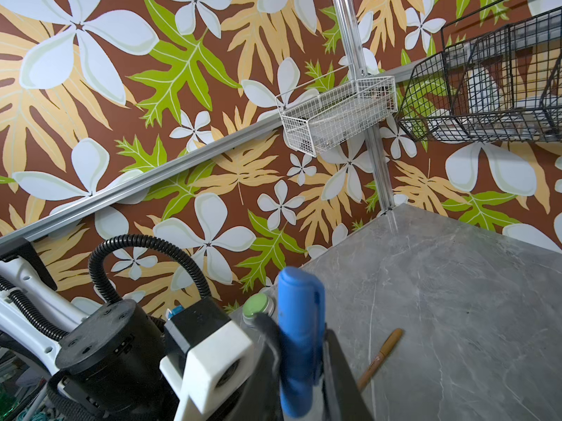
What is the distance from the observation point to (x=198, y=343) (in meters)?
0.133

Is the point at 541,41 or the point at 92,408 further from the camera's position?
the point at 541,41

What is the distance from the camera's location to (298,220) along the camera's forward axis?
0.764m

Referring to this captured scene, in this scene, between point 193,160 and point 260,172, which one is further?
point 260,172

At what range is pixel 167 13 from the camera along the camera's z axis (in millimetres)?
531

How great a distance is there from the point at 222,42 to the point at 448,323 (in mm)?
743

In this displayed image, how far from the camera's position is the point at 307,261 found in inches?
32.18

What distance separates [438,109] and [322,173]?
34.5 cm

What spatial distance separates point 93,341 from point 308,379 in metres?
0.181

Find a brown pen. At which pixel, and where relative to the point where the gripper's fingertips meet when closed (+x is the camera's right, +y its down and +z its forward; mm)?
[381,359], offset (173, 197, 314)

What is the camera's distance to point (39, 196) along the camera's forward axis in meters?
0.537

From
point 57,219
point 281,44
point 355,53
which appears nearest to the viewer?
point 57,219

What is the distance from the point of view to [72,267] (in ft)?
1.931

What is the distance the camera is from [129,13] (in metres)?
0.511

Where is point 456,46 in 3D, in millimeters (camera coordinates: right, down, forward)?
(332, -290, 421)

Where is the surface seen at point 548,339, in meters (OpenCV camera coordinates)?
(0.409, 0.185, 0.333)

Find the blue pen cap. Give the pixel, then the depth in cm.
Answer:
[300,339], 8.2 cm

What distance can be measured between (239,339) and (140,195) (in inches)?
22.23

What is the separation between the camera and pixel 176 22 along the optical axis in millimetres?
539
